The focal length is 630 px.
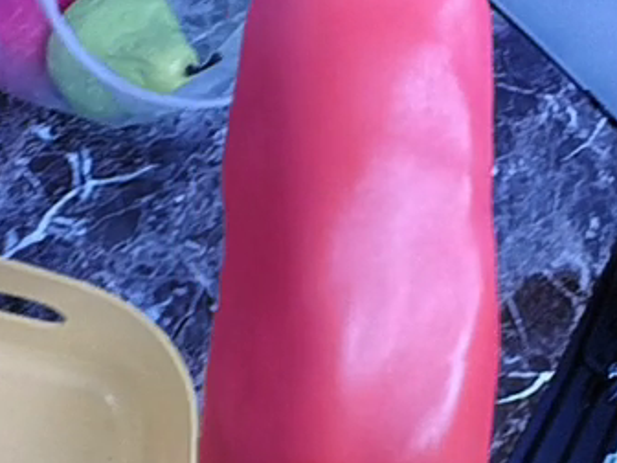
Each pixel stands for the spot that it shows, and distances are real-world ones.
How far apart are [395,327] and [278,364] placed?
13 millimetres

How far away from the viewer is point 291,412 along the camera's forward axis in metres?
0.067

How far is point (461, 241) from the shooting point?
0.068 meters

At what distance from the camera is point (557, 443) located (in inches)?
16.55

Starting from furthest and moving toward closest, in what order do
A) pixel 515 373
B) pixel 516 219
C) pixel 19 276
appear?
pixel 516 219 → pixel 515 373 → pixel 19 276

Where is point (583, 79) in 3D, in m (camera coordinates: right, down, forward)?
(0.304, -0.166, 0.638)

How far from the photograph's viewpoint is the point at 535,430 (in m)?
0.420

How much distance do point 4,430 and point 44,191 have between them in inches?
5.71

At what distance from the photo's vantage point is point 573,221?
19.72 inches

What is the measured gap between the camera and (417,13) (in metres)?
0.065

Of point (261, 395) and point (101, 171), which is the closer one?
point (261, 395)

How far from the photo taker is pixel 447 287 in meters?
0.068

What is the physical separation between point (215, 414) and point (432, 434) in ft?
0.087

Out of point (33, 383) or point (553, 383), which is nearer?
point (33, 383)

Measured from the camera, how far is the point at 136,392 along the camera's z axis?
12.73 inches

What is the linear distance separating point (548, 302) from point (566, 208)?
0.297 feet

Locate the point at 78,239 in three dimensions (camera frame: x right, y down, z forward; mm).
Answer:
(-139, 6, 363)

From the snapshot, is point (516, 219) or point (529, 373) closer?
point (529, 373)

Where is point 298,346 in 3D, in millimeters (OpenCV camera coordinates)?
(-1, 12, 66)

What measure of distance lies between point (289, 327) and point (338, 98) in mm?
25

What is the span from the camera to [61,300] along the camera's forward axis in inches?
10.02

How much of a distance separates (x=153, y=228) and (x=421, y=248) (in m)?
0.332

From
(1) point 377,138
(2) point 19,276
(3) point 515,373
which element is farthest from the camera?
(3) point 515,373
